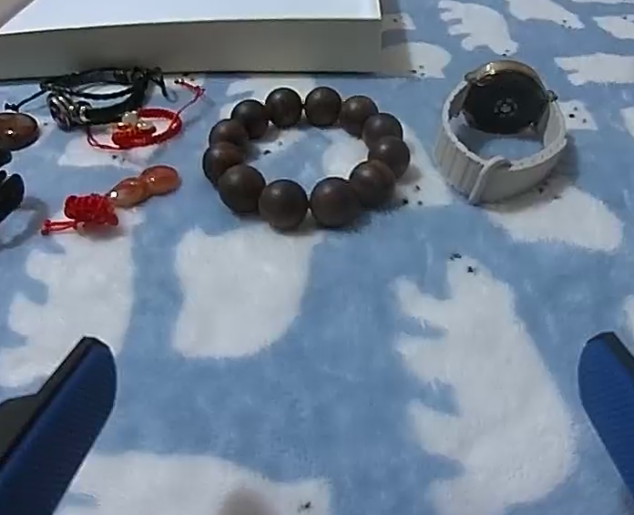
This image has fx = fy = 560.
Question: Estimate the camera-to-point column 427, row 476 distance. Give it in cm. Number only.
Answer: 15

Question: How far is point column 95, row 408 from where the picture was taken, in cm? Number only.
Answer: 10

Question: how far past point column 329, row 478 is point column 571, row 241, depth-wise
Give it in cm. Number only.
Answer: 6

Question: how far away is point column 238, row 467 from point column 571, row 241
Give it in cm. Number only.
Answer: 15

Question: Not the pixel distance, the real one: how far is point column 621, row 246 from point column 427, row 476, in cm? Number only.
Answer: 13

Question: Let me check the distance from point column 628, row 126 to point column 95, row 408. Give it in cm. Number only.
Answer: 29

